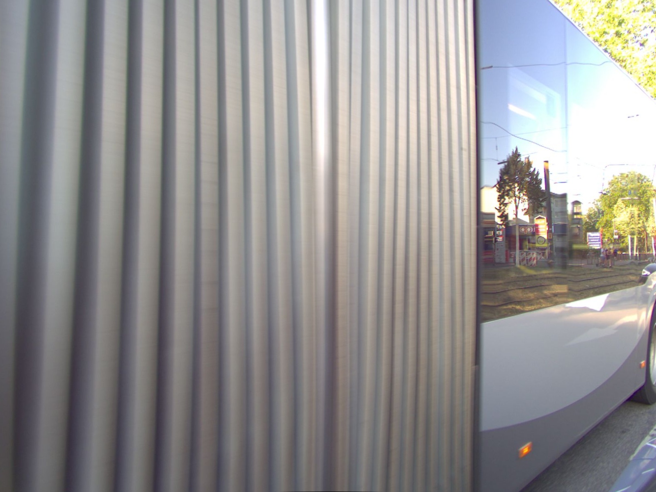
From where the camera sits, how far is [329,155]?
4.05ft

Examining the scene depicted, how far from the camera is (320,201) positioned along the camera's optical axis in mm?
1287

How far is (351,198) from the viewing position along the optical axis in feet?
4.47

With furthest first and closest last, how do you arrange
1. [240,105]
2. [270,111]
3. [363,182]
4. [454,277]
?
[454,277] → [363,182] → [270,111] → [240,105]

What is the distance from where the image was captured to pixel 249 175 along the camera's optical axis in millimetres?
1130

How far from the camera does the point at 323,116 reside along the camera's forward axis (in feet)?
4.41

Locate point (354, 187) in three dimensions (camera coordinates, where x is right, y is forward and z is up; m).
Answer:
(0.09, 1.39, 0.19)

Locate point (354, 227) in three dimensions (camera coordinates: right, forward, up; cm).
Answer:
(9, 143, 6)

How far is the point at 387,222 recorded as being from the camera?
146 centimetres

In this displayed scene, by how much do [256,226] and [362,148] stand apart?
0.50m

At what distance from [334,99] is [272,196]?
1.42ft

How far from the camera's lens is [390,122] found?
4.86ft

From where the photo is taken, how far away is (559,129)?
232 centimetres

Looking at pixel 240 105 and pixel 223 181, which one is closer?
pixel 223 181

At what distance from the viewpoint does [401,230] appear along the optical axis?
64.9 inches

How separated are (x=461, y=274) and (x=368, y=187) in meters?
2.09

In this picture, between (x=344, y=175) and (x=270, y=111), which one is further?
(x=344, y=175)

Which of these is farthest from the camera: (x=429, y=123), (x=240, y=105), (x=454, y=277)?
(x=454, y=277)

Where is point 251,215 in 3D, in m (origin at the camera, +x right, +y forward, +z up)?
(-0.21, 1.14, 0.08)

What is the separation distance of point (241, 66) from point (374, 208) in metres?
0.65

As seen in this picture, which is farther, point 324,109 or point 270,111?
point 324,109

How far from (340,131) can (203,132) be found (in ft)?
1.70

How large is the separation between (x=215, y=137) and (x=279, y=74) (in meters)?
0.32
